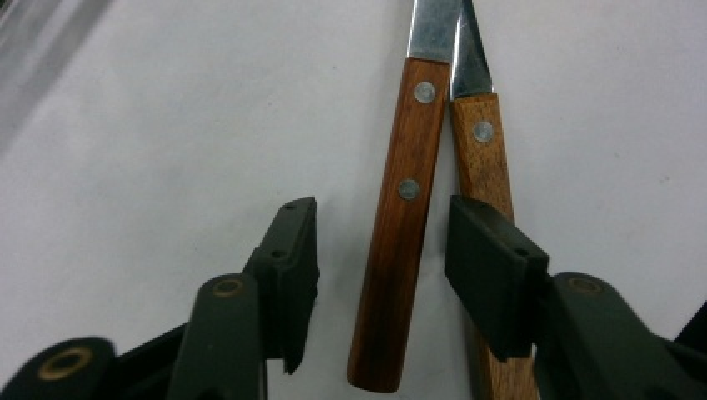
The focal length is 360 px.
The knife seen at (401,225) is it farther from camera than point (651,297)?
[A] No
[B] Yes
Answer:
[A]
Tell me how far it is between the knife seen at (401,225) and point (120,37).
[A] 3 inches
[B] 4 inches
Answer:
[B]
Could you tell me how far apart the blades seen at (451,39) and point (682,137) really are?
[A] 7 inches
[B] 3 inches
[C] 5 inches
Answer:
[B]
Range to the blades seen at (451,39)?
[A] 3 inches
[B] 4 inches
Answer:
[B]
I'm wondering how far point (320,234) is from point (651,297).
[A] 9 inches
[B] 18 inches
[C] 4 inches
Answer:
[C]
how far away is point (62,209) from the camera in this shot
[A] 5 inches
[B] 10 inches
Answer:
[A]
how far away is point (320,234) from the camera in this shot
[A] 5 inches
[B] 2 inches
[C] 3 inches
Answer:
[A]
